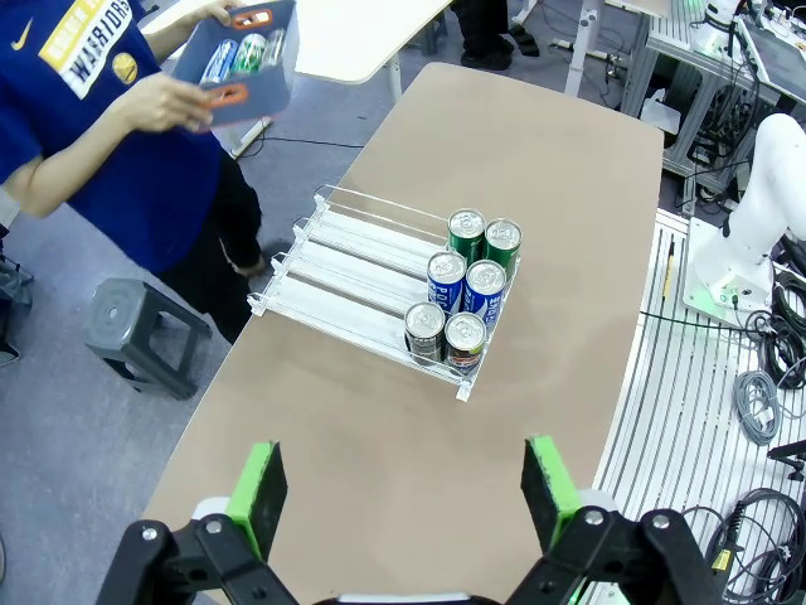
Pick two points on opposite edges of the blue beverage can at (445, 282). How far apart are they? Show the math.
Actual span ≈ 4.3 cm
Edge pixels: (429, 280), (462, 284)
Apparent span = √((462 - 429)² + (284 - 280)²) = 33 px
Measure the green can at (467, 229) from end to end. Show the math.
Actual span ≈ 7.4 cm
Edge pixels: (467, 208), (467, 260)
Apparent span = 260 - 208 = 52 px
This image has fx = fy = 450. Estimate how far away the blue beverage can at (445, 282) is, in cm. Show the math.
Depth = focal length × actual span / apparent span = 450 × 4.3 / 33 = 58.6 cm
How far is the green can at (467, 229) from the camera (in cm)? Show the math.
Depth = focal length × actual span / apparent span = 450 × 7.4 / 52 = 64.0 cm
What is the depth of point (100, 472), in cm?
145.4
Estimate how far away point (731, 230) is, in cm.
72.1
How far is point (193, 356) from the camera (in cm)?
166.6
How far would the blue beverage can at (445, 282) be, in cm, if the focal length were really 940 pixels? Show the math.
Depth = focal length × actual span / apparent span = 940 × 4.3 / 33 = 122.5 cm
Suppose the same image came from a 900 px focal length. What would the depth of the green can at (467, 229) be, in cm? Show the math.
Depth = focal length × actual span / apparent span = 900 × 7.4 / 52 = 128.1 cm
